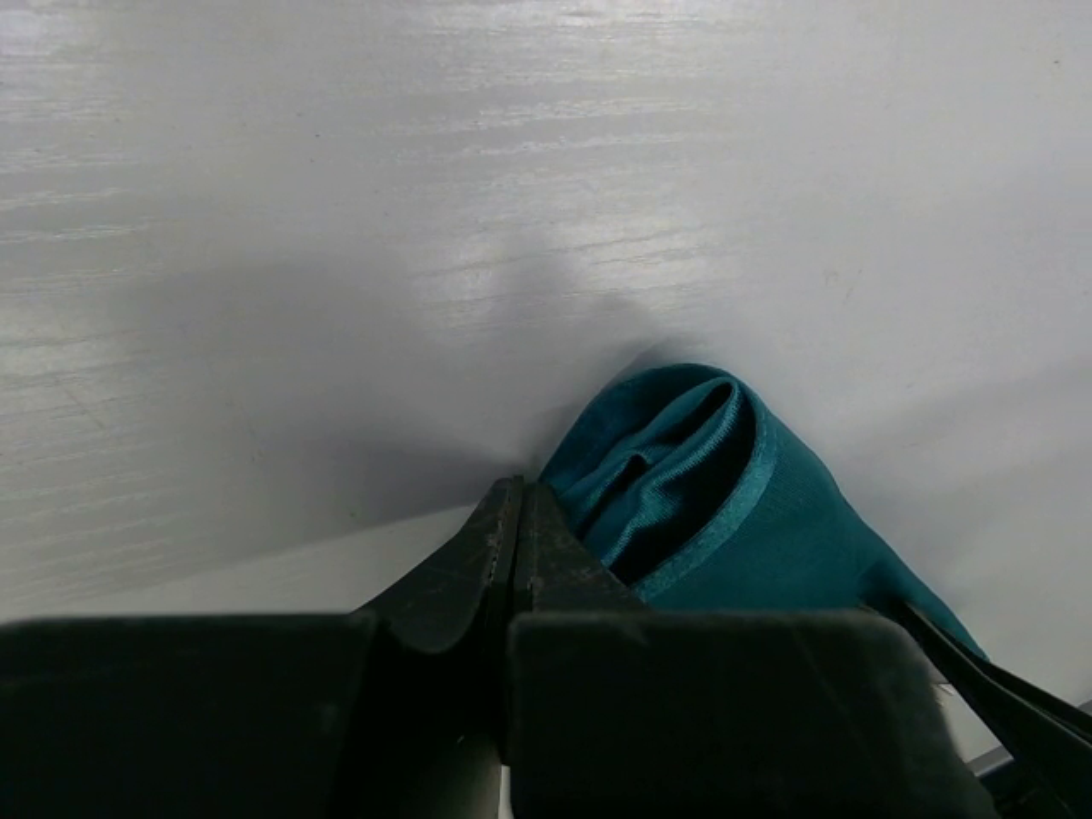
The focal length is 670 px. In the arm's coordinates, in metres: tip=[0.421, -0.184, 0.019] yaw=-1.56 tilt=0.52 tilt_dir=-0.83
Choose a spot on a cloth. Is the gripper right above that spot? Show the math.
Cloth: pixel (695, 495)
Where the gripper would land: (516, 479)
Gap right in the image ≈ 0.030 m
Gap up in the image ≈ 0.005 m (as if seen from straight overhead; perspective puts the point's pixel below the landing spot)
Image right, in the arm's axes = (cos(yaw), sin(yaw)) = (cos(-1.56), sin(-1.56)) = (0.011, -1.000)
Image up, in the arm's axes = (-sin(yaw), cos(yaw)) = (1.000, 0.011)
Move = gap right × image right + gap up × image up = 0.030 × (0.011, -1.000) + 0.005 × (1.000, 0.011) = (0.005, -0.030) m
New position = tip + move = (0.421, -0.184) + (0.005, -0.030) = (0.426, -0.214) m
Length of the move = √(0.005² + (-0.030)²) = 0.030 m
Lined up (within 0.02 m)? 0.030 ≥ 0.02, so no
